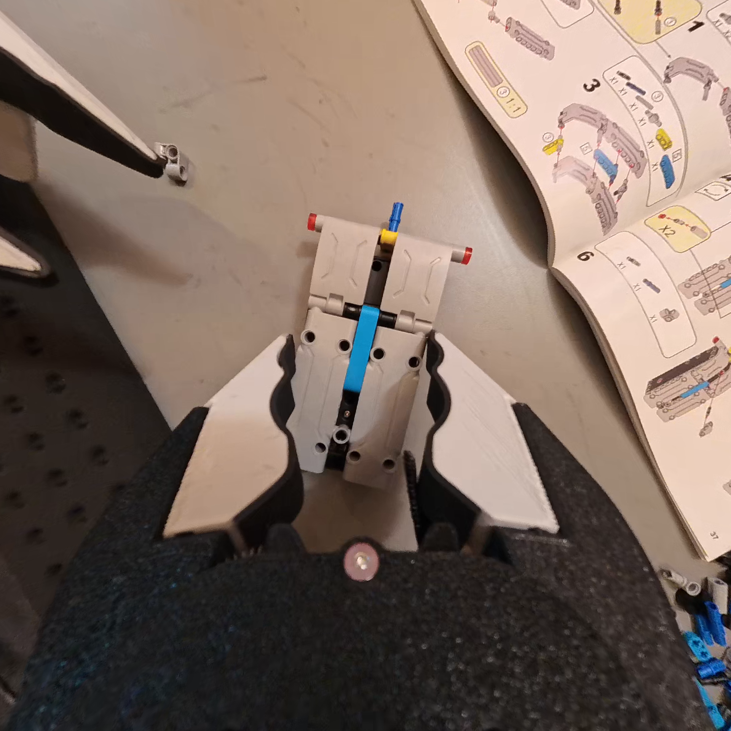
What's the camera depth reading for pixel (298,266)? Answer: 16.8 cm.
How far does the camera sit from pixel (511,612)? Answer: 4.6 cm.
Pixel (214,130) is it farther from camera than pixel (373,290)? (yes/no) Answer: Yes.
Estimate the true distance between pixel (511,612) and pixel (298,266). Answer: 16.4 cm.
Not the pixel distance, the real one: how far is pixel (321,91) from pixel (373,290)? Answer: 11.6 cm.
From this vantage point, how far off is pixel (629,46)? Answer: 14.6 cm.
how far away is pixel (629,46) from pixel (649,348) Answer: 14.4 cm.
